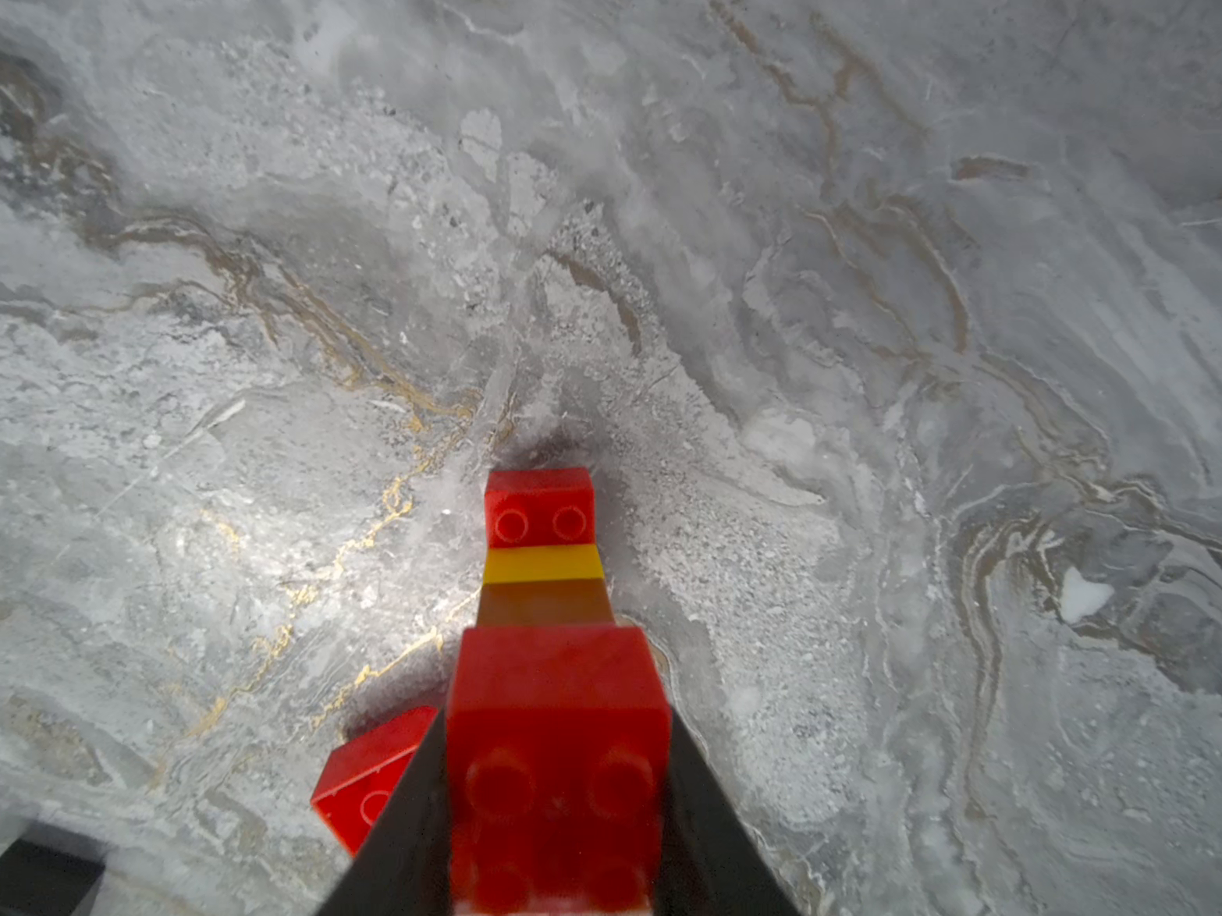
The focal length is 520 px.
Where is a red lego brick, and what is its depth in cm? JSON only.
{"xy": [538, 504], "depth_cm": 12.7}
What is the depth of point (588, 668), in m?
0.08
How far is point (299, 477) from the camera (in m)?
0.14
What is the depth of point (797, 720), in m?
0.17
